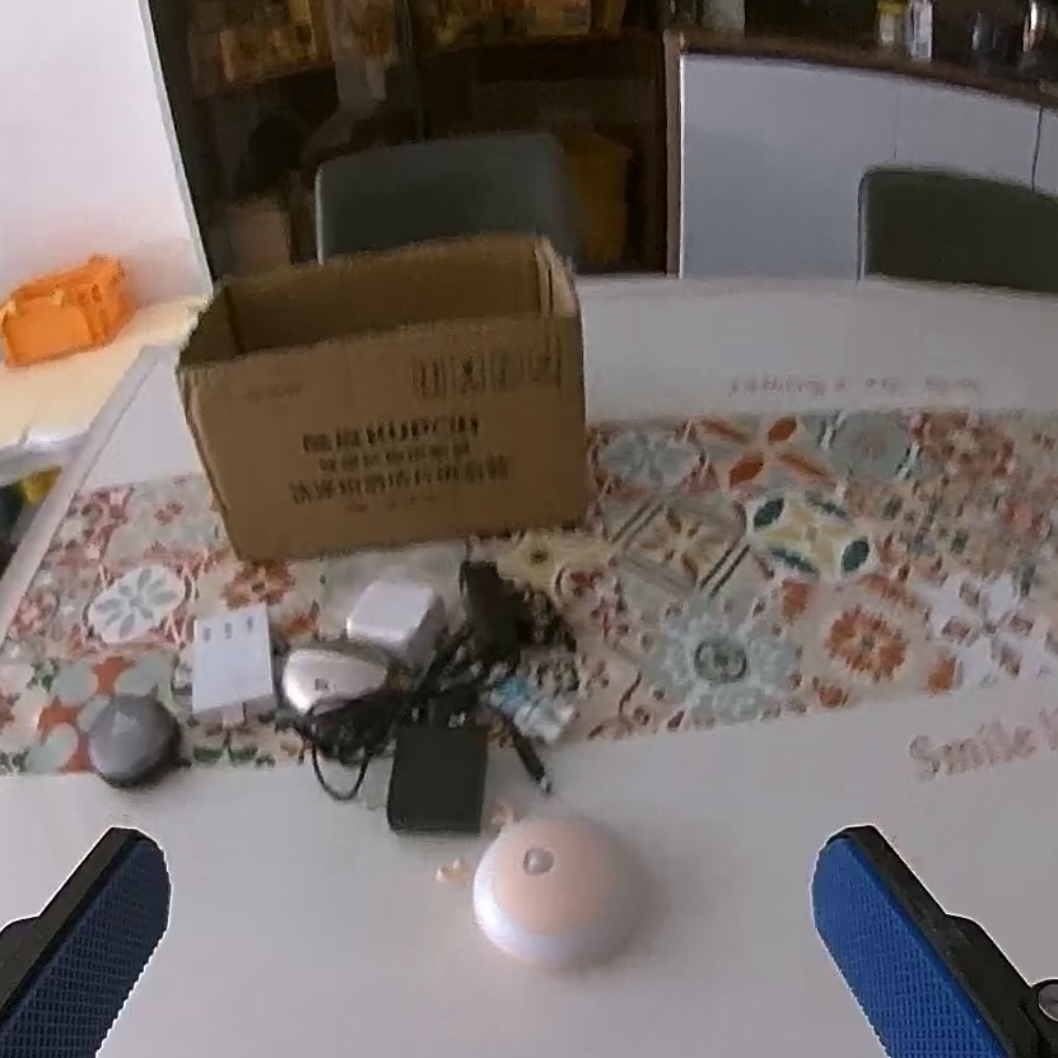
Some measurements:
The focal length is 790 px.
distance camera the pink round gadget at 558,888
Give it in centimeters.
Estimated at 30.2 centimeters.
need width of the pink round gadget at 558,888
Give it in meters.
Close to 0.069 meters.
